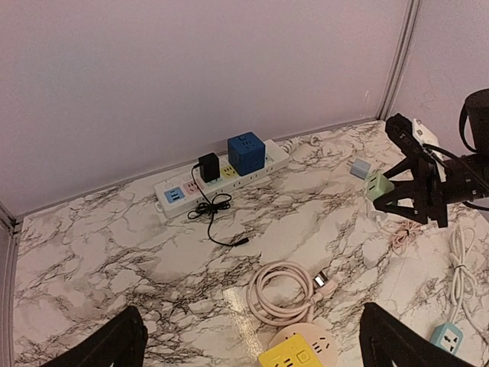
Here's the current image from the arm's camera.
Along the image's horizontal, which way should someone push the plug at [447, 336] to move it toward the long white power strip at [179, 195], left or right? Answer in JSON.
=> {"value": "left"}
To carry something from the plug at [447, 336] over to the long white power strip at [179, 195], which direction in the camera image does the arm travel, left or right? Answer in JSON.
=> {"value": "left"}
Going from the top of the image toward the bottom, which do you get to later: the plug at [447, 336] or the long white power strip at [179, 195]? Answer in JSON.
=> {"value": "the plug"}
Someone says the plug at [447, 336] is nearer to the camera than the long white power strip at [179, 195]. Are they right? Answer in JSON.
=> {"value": "yes"}
